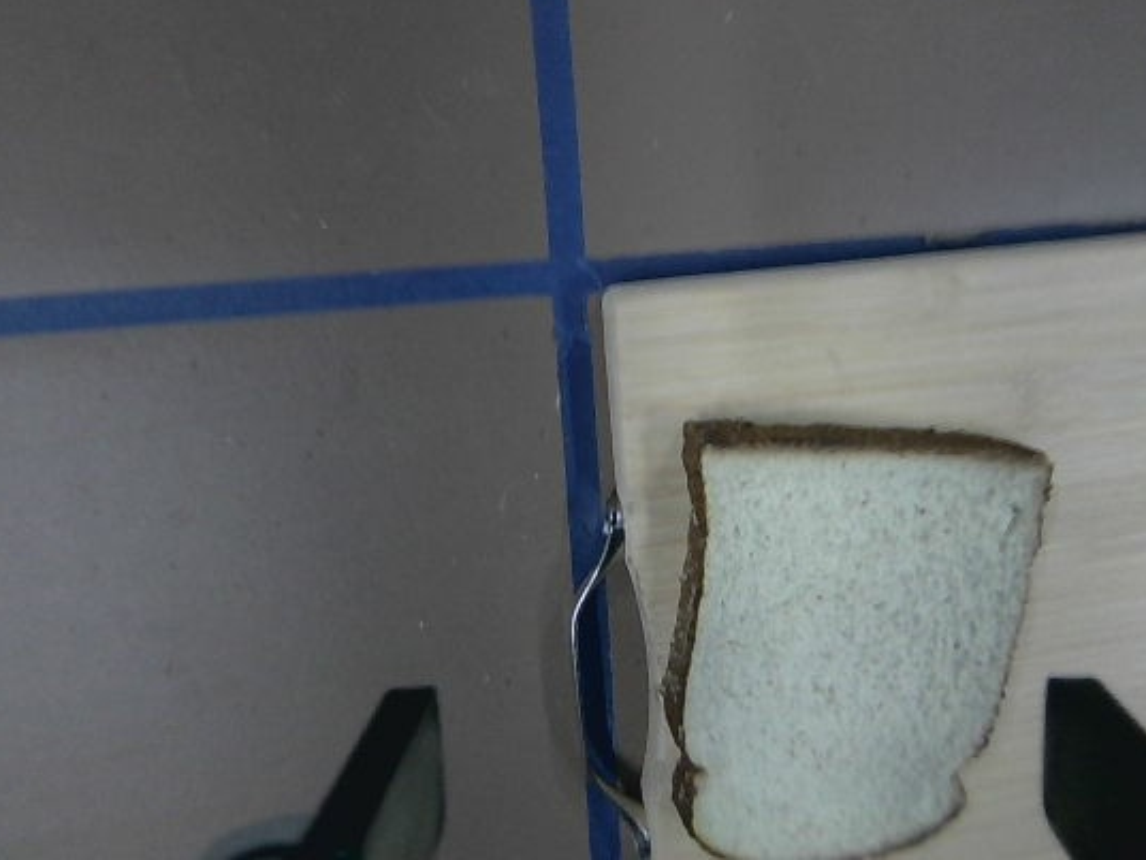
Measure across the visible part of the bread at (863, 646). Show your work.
Actual size ≈ 9.8 cm
Edges: (676, 630), (1007, 660)
Size in the image = √((1007 − 676)² + (660 − 630)²) = 332 px
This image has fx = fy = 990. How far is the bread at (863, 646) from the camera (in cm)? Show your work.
Distance from the camera = focal length × actual size / size in the image = 990 × 9.8 / 332 = 29.2 cm
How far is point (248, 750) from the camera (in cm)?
28.7
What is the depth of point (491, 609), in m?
0.292
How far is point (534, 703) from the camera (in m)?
0.300
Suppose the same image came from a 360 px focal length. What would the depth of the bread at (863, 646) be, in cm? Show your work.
Distance from the camera = focal length × actual size / size in the image = 360 × 9.8 / 332 = 10.6 cm
